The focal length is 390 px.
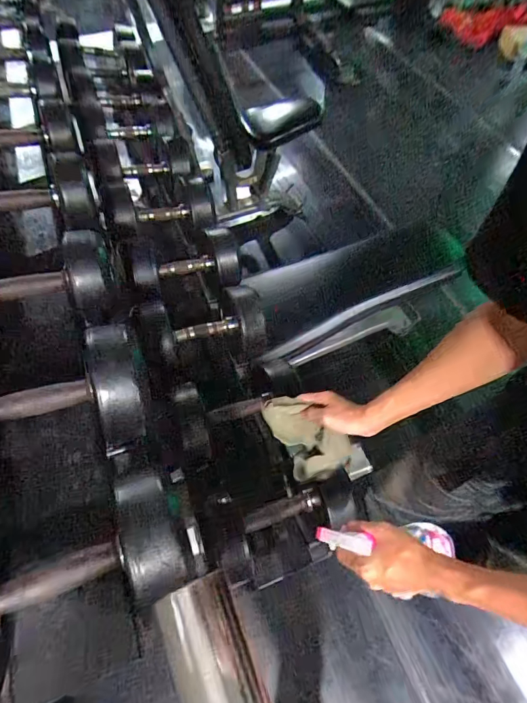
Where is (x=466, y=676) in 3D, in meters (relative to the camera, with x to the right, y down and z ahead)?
(0.589, 0.942, 1.125)

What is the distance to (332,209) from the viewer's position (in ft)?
7.02

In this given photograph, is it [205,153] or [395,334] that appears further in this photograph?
[205,153]

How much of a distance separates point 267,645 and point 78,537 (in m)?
0.94

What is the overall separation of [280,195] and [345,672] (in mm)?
2022

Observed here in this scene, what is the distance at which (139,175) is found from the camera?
132.8 centimetres

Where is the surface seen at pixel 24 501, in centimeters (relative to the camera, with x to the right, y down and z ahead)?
(-28.9, 18.1, 46.9)

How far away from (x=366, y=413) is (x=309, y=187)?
179.5cm

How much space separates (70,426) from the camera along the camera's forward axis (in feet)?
1.79

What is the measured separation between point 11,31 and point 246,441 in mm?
1725

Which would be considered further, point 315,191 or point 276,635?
point 315,191

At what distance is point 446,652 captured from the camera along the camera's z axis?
1153 mm

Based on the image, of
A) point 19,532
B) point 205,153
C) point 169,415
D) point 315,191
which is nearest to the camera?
point 19,532

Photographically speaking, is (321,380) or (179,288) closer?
(179,288)

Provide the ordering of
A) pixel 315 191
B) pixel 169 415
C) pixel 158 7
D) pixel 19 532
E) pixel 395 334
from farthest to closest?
1. pixel 315 191
2. pixel 395 334
3. pixel 158 7
4. pixel 169 415
5. pixel 19 532

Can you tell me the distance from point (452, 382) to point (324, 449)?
8.51 inches

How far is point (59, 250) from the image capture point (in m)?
0.76

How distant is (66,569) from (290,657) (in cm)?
101.1

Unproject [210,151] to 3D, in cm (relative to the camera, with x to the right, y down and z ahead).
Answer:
(-34.9, -131.3, 254.4)

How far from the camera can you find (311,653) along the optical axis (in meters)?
1.12

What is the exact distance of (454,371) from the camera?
1.690 feet

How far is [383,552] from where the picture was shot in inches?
18.32

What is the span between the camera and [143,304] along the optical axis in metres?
0.81
